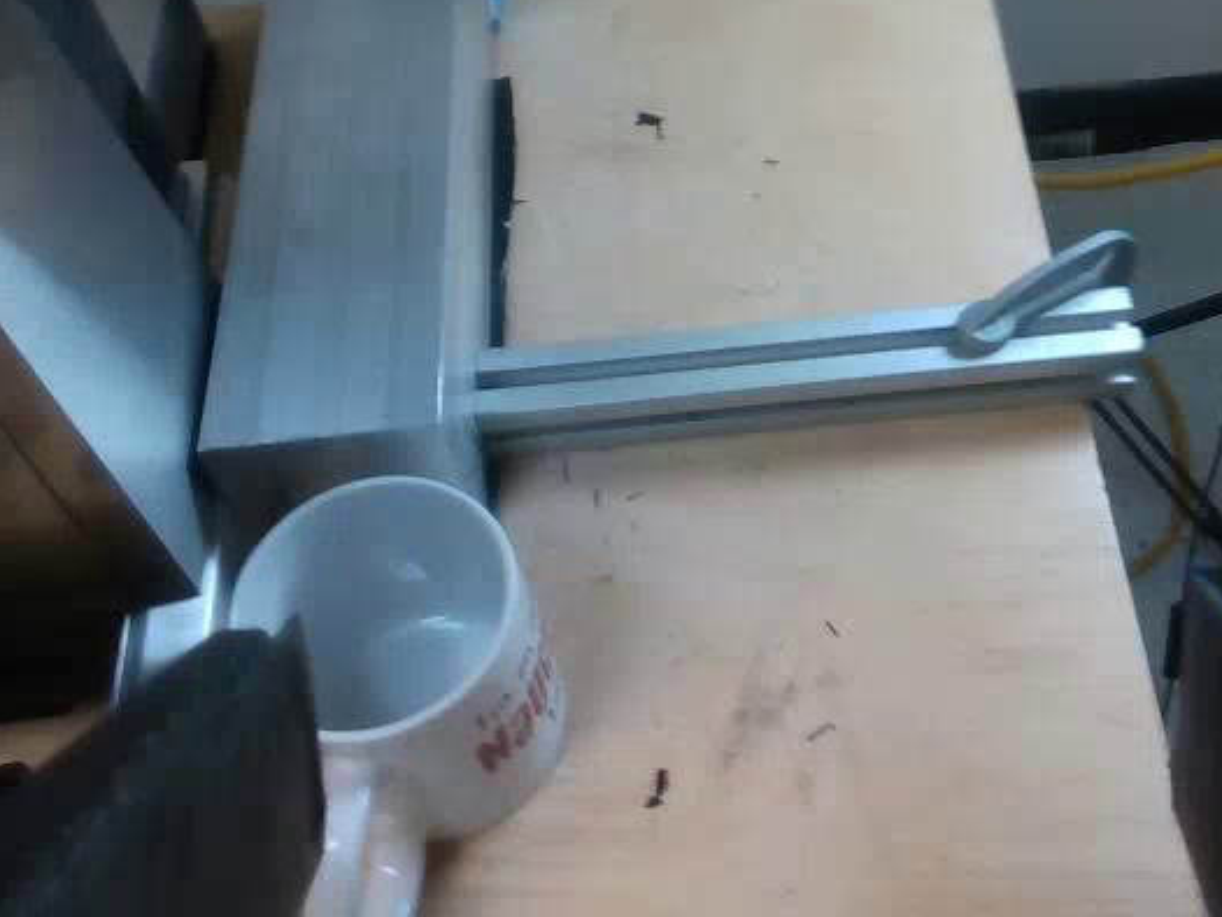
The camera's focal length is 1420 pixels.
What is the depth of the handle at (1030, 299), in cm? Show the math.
True size ~ 7.5 cm
Edge pixels: (955, 339), (1134, 245)
Size in pixels = sqrt((1134 - 955)**2 + (339 - 245)**2) = 202 px
Depth = focal length * true size / size in pixels = 1420 * 7.5 / 202 = 52.7 cm
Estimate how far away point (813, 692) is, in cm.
47.3
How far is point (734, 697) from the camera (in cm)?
47.4
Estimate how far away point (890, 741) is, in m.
0.462
